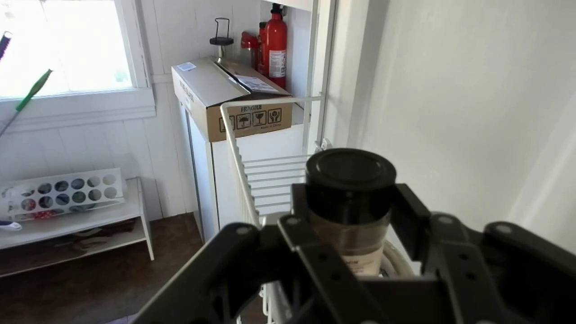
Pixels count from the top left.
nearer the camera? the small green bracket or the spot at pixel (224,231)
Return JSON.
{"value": null}

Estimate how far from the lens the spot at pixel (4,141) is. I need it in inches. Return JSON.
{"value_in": 49.7}

